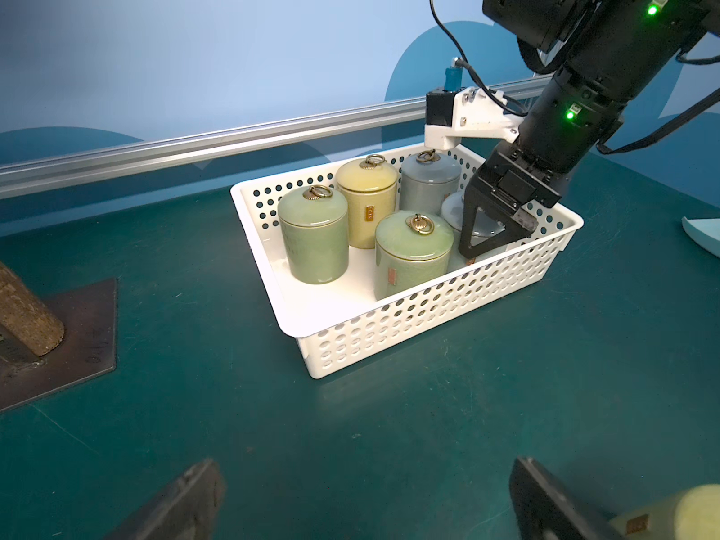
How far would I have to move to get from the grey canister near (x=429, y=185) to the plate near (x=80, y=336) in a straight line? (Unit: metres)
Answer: 0.418 m
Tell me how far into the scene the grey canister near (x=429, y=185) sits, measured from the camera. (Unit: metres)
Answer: 0.387 m
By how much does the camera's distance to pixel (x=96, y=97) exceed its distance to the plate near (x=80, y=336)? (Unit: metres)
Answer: 0.127 m
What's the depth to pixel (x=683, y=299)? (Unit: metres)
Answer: 0.345 m
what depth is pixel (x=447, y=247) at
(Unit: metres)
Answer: 0.288 m
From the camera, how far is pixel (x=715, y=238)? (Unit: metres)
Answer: 0.393 m
